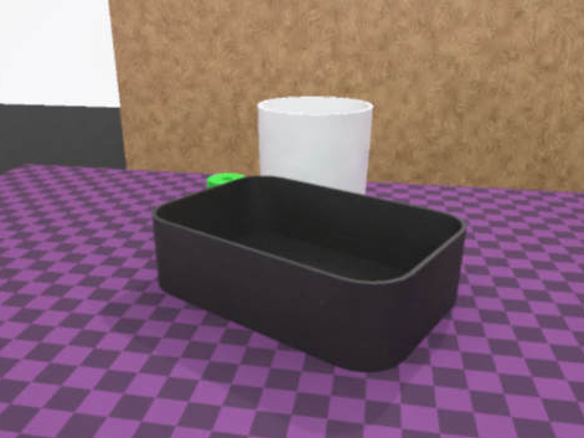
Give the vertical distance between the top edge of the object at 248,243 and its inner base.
roughly 4.5 cm
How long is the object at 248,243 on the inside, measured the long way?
roughly 16.4 cm
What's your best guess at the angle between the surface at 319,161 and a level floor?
roughly 89°
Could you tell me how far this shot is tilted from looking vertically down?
roughly 69°
